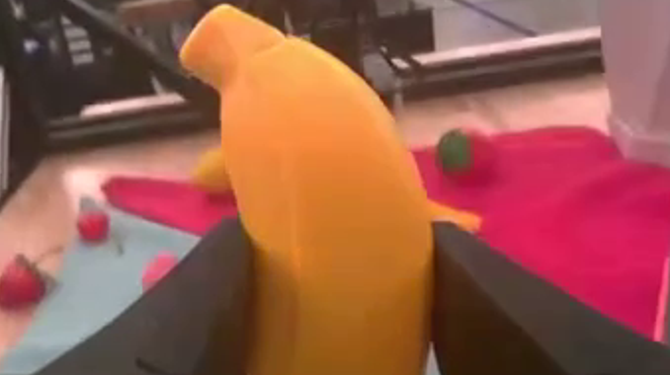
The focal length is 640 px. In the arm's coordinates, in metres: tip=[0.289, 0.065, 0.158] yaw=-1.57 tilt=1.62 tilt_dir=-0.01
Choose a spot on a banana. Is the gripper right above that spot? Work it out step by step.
Banana: at (319, 249)
Where the gripper would land: (328, 265)
Offset right in the picture ≈ -0.002 m
Offset up in the picture ≈ -0.014 m (measured parallel to the ground, though from here the point appears above the landing spot)
Picture right, in the arm's axes = (cos(yaw), sin(yaw)) = (cos(-1.57), sin(-1.57)) = (0.001, -1.000)
Picture up, in the arm's axes = (-sin(yaw), cos(yaw)) = (1.000, 0.001)
Move = offset right × picture right + offset up × picture up = -0.002 × (0.001, -1.000) + (-0.014) × (1.000, 0.001) = (-0.014, 0.002) m
Goal = tip + move = (0.289, 0.065) + (-0.014, 0.002) = (0.275, 0.067) m
Distance to move = √((-0.014)² + 0.002²) = 0.014 m
Lined up (within 0.02 m)? 0.014 < 0.02, so yes
